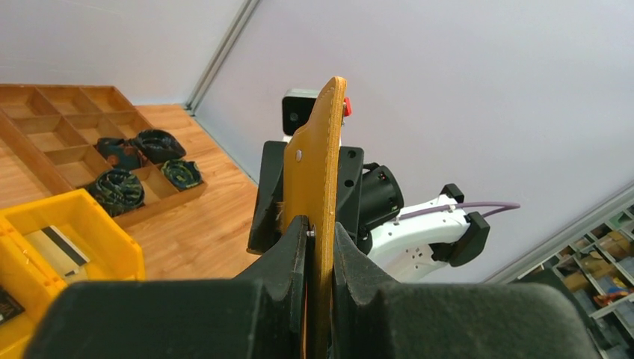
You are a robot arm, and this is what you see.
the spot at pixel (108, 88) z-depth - 77.2 cm
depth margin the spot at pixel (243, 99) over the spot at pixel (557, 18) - 32.6 cm
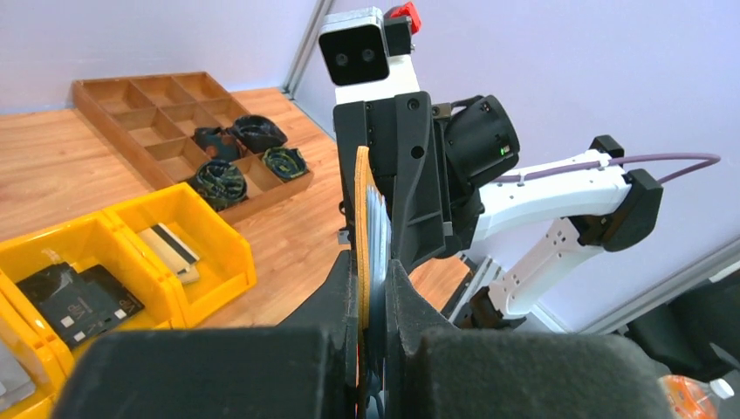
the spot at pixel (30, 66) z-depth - 56.3 cm
